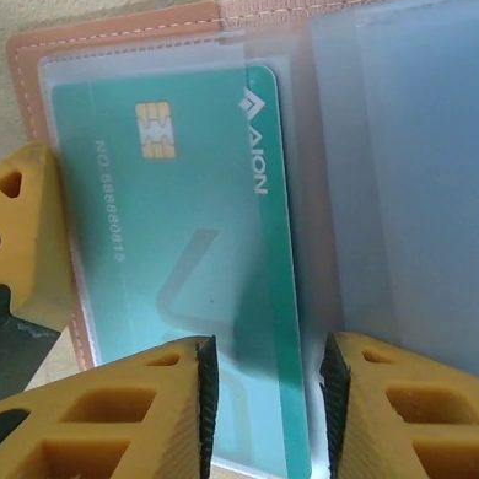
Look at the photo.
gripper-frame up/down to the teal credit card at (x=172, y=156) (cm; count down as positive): -3.5
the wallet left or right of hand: right
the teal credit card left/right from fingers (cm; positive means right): -1.9
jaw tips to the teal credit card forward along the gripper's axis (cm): 1.6
